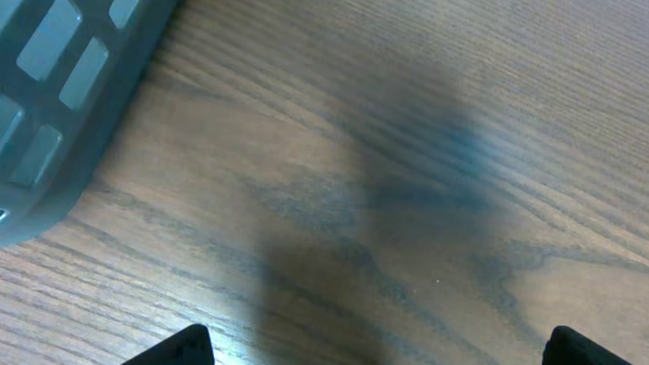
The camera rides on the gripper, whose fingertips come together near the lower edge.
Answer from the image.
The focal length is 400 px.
Gripper-to-grey plastic basket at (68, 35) alignment offset, please. Answer in inches.
4.0 inches to the left, then 2.6 inches up

What distance along the pointing axis separates the jaws from the grey plastic basket, in inches?
Around 2.8 inches

